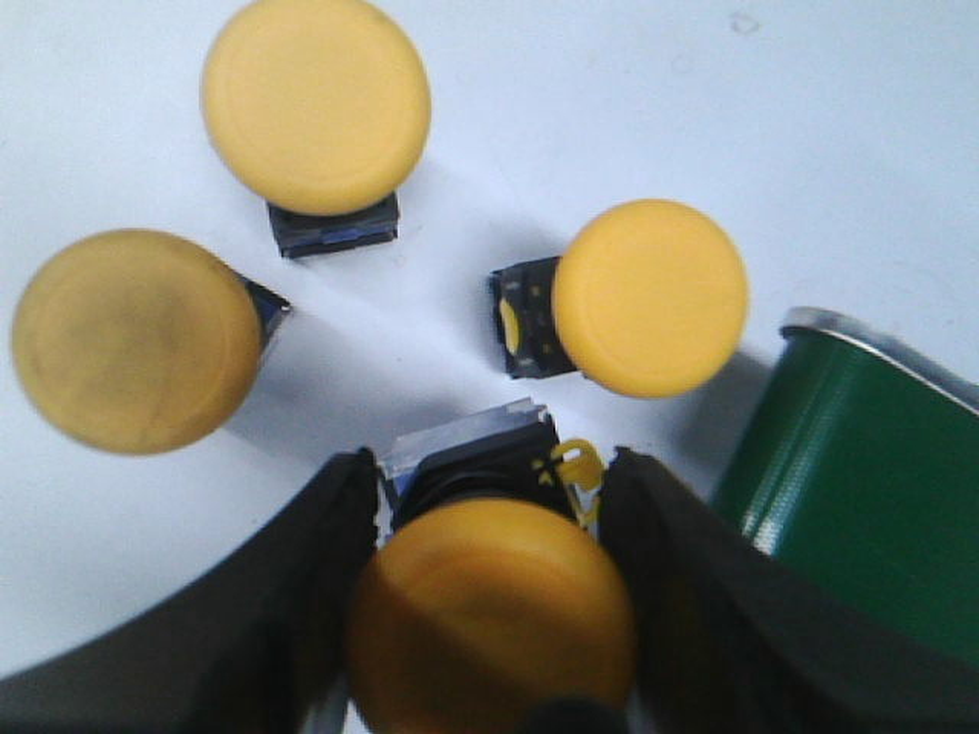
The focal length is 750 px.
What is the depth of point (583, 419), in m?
0.218
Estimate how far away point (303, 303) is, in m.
0.203
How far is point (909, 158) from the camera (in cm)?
24.0
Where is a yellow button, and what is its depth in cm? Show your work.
Pixel: (317, 106)
Edges: (204, 107), (429, 107)
Size in pixels = 429 - 204 = 225 px
True size: about 3.8 cm
Depth = focal length * true size / size in pixels = 750 * 3.8 / 225 = 12.7 cm
